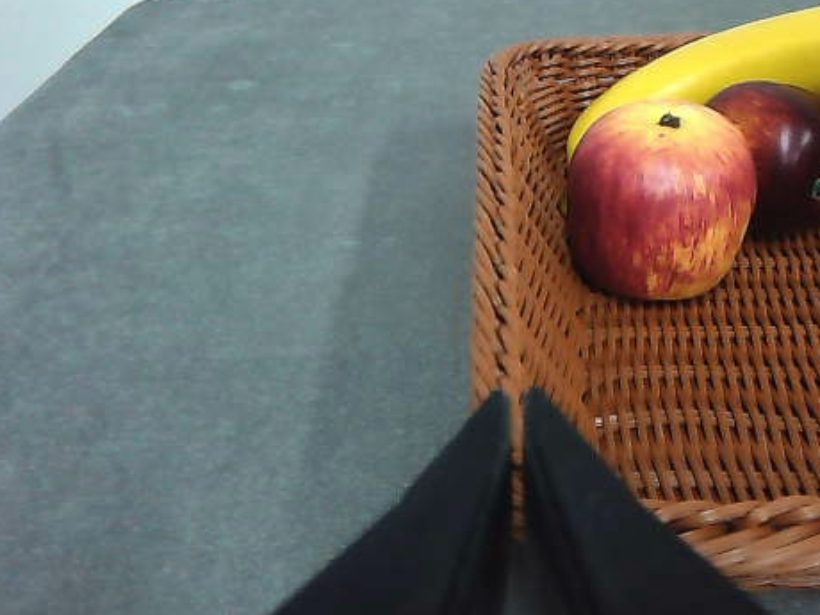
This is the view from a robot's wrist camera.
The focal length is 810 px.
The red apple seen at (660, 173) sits 27.8 centimeters from the camera.
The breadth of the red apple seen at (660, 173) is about 6.7 centimeters.
